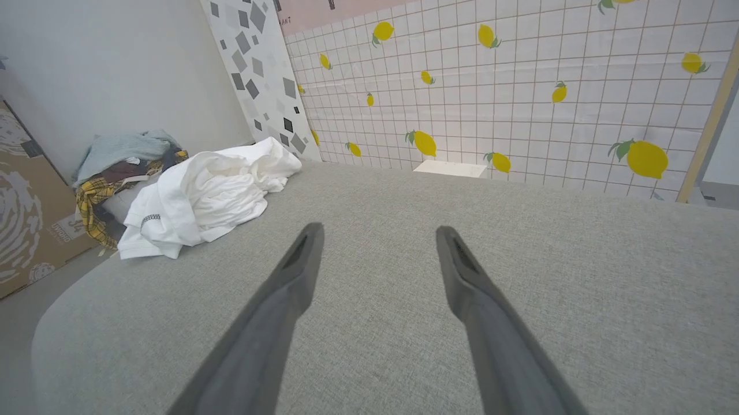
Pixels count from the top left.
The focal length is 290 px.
Estimate depth: the point at (120, 41).
[A] 72.9 cm
[B] 124.2 cm
B
Estimate depth: the point at (104, 335).
[A] 7.9 cm
[B] 28.6 cm
[C] 15.0 cm
B
Estimate depth: the point at (581, 169).
[A] 134.3 cm
[B] 74.6 cm
B
